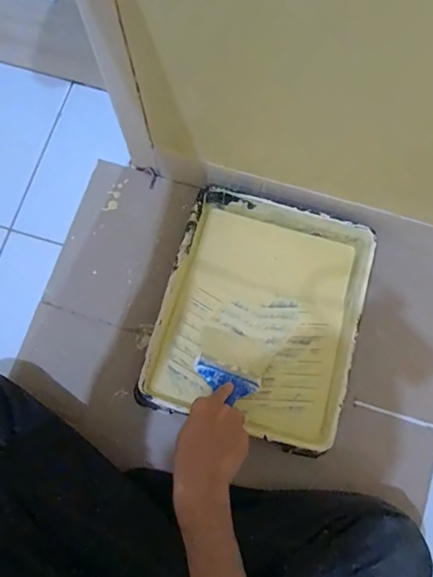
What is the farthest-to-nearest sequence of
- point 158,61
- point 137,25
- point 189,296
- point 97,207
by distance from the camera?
point 97,207
point 189,296
point 158,61
point 137,25

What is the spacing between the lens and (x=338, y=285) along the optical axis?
27.25 inches

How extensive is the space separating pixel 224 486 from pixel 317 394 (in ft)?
0.813

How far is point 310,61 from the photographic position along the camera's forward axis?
55.7 centimetres

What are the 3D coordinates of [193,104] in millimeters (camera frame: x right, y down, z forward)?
(-29, -239, 574)

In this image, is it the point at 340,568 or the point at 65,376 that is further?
the point at 65,376

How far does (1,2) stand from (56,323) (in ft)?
2.048

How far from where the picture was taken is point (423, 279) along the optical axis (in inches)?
28.11

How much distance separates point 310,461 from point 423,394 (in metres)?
0.204

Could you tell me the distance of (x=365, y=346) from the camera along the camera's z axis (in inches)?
27.29

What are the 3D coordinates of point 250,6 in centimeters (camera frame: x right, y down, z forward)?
(3.8, -31.2, 48.6)

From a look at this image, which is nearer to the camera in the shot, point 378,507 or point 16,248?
point 378,507

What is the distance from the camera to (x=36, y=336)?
2.293 ft

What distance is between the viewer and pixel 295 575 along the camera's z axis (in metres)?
0.519

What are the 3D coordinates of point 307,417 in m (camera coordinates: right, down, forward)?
(0.131, 0.186, 0.632)

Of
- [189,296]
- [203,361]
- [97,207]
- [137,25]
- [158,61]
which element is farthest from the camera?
[97,207]

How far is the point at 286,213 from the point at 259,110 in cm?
16.3

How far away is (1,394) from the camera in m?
0.548

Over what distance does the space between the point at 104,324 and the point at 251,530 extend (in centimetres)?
36.9

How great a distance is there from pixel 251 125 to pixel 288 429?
43.2 centimetres

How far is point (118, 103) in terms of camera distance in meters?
0.595

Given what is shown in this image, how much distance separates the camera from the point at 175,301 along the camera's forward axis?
665mm
